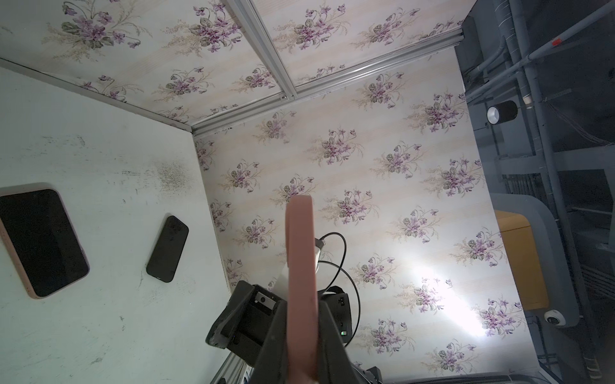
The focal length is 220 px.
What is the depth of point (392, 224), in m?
0.772
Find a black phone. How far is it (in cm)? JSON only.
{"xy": [163, 263], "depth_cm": 52.9}
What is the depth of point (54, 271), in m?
0.335
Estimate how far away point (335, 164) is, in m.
0.793
